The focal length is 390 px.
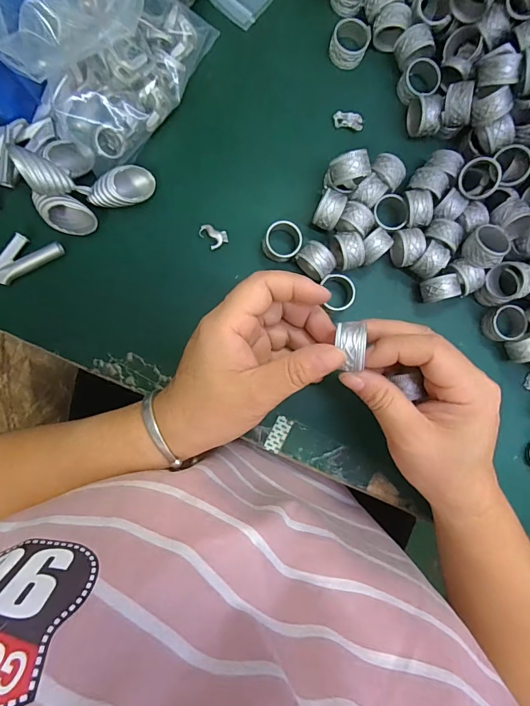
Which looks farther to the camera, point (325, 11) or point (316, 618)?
point (325, 11)

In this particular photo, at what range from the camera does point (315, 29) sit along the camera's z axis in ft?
1.014

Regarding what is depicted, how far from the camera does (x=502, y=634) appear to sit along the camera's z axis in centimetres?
23.5

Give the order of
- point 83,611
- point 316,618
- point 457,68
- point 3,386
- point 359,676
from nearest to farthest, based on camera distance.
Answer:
point 83,611
point 359,676
point 316,618
point 457,68
point 3,386

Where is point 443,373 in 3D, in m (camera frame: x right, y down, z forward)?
(0.095, 0.011, 0.210)

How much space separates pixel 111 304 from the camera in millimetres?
301

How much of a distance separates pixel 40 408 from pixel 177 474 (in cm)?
29.8

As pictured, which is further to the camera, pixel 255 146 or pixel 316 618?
pixel 255 146

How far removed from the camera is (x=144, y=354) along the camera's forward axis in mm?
301

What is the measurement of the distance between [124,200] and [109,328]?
94 millimetres

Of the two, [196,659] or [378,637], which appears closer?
[196,659]

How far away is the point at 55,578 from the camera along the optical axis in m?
0.142

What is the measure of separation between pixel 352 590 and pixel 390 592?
0.022 m

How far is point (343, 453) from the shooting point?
0.310 meters

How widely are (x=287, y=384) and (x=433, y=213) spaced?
183 mm

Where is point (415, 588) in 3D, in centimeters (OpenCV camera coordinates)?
(8.7, 13.7, 22.9)

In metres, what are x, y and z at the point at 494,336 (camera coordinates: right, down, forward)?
(0.180, -0.013, 0.310)

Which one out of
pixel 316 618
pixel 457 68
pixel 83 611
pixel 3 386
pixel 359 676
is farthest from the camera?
pixel 3 386

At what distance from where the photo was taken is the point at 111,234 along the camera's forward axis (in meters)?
0.298

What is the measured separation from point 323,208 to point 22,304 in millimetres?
234

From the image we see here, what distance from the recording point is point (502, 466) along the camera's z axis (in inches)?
12.65

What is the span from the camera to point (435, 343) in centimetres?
21.2

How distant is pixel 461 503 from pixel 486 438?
4.1 centimetres
